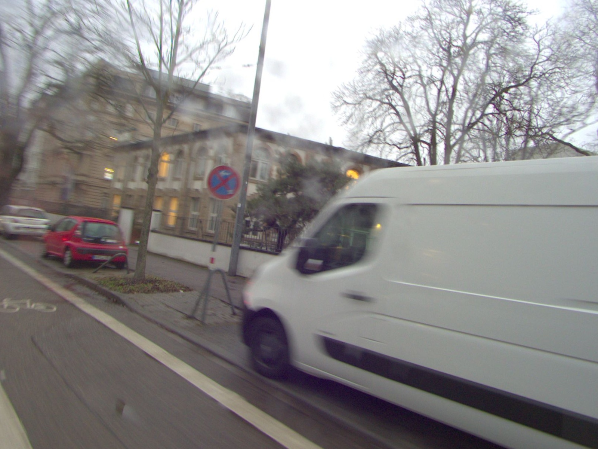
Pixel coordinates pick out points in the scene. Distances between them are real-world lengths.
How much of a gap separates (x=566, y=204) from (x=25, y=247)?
1715 centimetres

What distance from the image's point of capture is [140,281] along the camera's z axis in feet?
27.2

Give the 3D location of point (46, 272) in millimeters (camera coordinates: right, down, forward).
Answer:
(-6336, 1168, 9238)

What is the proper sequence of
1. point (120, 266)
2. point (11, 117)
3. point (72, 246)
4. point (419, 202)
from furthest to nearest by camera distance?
1. point (11, 117)
2. point (120, 266)
3. point (72, 246)
4. point (419, 202)

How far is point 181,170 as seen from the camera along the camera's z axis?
91.5 ft

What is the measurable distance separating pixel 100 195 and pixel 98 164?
365 cm

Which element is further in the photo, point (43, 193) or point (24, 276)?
point (43, 193)

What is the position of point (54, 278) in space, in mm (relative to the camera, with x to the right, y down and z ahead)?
(-5721, 1227, 8629)

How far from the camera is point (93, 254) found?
1059cm

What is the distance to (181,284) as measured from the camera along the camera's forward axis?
902 cm

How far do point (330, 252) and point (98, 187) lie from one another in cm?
4790

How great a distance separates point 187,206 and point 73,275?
59.8ft

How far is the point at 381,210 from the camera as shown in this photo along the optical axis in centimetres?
387

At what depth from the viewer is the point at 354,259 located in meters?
3.72

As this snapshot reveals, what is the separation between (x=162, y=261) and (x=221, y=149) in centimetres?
1257

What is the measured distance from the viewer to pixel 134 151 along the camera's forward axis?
112 feet

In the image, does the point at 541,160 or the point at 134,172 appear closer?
the point at 541,160

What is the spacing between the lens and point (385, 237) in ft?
11.4

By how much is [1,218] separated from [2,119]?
6.81m

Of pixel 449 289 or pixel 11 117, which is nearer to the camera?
pixel 449 289

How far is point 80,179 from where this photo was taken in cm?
4372

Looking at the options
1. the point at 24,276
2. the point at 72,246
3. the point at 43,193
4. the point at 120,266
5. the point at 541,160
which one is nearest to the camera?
the point at 541,160

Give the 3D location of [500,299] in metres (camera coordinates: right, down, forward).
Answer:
(1.51, 0.54, 2.75)
